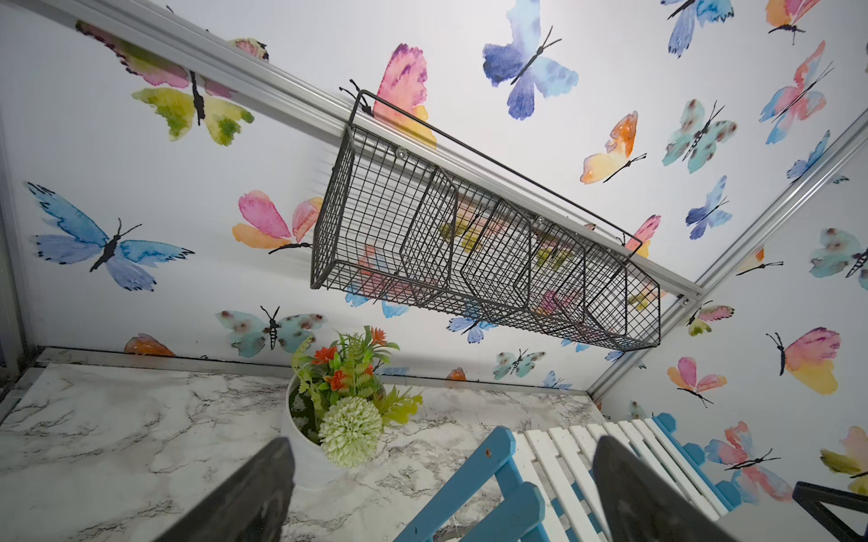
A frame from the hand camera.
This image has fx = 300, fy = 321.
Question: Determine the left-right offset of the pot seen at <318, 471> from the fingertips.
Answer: Left 14.2 centimetres

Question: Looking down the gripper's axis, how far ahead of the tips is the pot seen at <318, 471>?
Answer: About 16.1 centimetres

